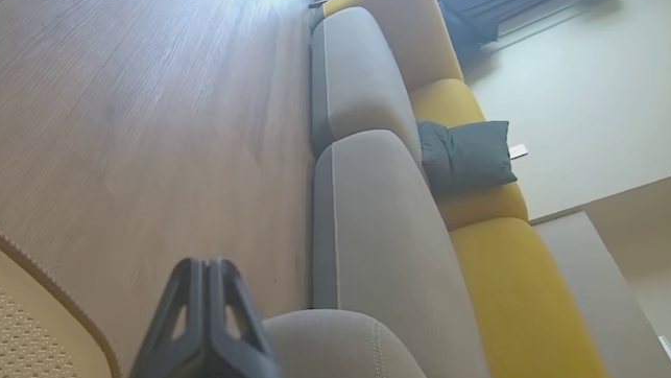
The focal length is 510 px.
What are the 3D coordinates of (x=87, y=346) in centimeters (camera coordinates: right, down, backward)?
(-23.6, 15.2, -45.0)

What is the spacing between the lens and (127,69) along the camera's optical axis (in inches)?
38.85

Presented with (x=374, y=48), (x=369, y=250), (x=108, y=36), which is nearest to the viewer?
(x=108, y=36)

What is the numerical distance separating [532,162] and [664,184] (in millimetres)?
543

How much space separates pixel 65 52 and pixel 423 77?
2.527 m

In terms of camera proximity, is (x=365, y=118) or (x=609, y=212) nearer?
(x=365, y=118)

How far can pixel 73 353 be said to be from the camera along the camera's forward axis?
45.3cm

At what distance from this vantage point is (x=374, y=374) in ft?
2.174

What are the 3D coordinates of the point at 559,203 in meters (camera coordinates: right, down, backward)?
(0.988, 0.068, -2.569)

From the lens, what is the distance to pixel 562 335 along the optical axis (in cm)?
173.0

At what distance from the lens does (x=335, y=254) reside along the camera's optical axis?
1481 mm

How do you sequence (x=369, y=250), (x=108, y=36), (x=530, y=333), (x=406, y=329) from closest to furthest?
(x=108, y=36)
(x=406, y=329)
(x=369, y=250)
(x=530, y=333)

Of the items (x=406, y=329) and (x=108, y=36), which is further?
(x=406, y=329)

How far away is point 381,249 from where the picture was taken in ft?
4.708

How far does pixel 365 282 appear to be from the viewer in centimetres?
135.8

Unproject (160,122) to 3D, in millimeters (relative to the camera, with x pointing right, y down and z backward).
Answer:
(-365, -141, -1034)

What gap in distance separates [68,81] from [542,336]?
1569mm

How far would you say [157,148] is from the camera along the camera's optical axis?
38.52 inches

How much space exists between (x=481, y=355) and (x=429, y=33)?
203.8 cm

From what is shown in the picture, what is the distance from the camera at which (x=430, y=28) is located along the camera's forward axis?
304.4 centimetres

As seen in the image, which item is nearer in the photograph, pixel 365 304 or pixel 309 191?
pixel 365 304

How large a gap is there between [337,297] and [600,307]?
1.218 m

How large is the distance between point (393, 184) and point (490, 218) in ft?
2.444
